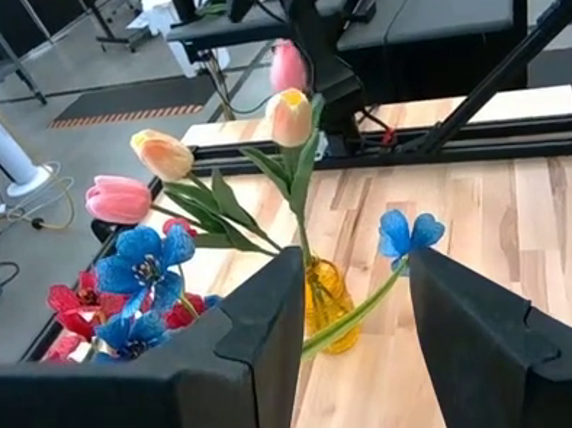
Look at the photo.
The along-axis distance from the fingertips to the leaf at pixel (x=227, y=200) works out to 28.7 cm.
The along-axis distance from the fingertips to the pink tulip at pixel (x=116, y=195) works out to 22.7 cm.
The along-axis distance from the fingertips to the yellow vase works out to 32.5 cm.
